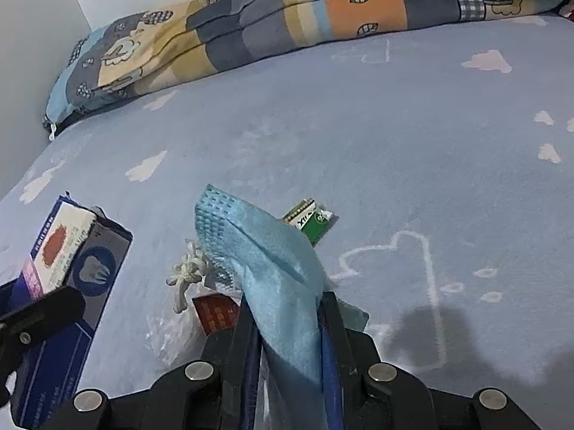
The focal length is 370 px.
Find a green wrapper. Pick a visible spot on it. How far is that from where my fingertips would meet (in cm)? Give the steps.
Where the fingertips would meet: at (287, 305), depth ≈ 12.9 cm
Green wrapper: at (308, 220), depth ≈ 32.8 cm
Forward = object depth − fingertip depth = 32.8 − 12.9 = 19.9 cm
Right of the fingertips ≈ 2.1 cm
Down from the fingertips ≈ -2.3 cm
Total distance = √(forward² + right² + down²) = √(19.9² + 2.1² + (-2.3)²) = 20.1 cm
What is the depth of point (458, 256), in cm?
27.0
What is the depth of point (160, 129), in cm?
68.4
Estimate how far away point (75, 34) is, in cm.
110.3
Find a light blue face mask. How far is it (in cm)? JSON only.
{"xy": [284, 269], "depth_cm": 11.0}
